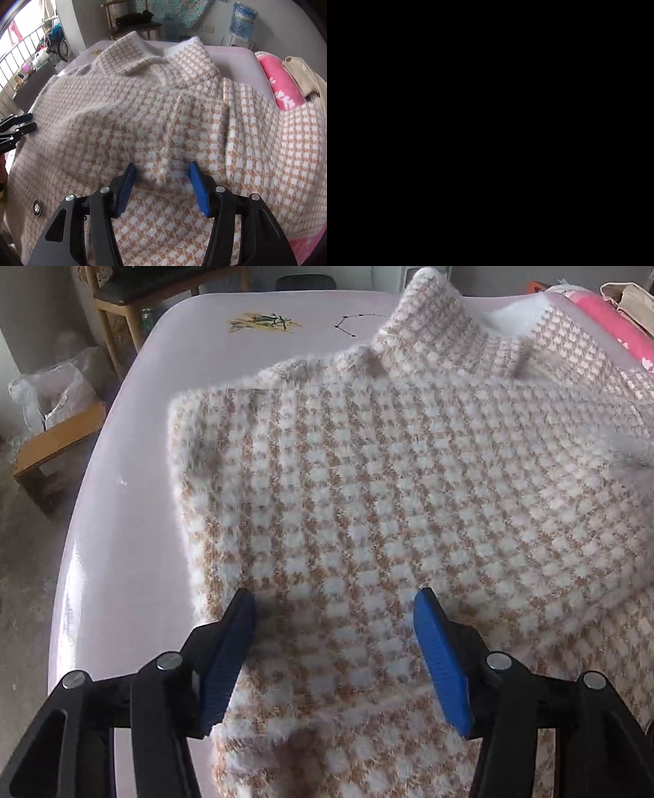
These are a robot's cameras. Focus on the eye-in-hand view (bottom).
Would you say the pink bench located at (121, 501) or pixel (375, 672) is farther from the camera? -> The pink bench located at (121, 501)
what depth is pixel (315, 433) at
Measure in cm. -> 16.9 centimeters
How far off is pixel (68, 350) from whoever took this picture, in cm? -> 89.5 centimeters
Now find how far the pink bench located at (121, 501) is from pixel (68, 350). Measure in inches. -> 51.6 inches
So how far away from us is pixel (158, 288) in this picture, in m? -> 0.600 meters
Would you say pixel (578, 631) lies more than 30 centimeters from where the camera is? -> No
